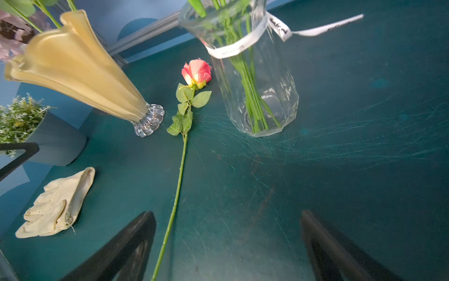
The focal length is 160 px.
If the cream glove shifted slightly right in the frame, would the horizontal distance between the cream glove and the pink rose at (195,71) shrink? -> Yes
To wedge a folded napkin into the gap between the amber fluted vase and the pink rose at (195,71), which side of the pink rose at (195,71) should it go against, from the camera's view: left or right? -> Left
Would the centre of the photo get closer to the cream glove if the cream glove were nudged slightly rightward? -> Yes
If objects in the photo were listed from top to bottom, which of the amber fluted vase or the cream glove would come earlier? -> The amber fluted vase
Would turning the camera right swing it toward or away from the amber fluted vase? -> Away from
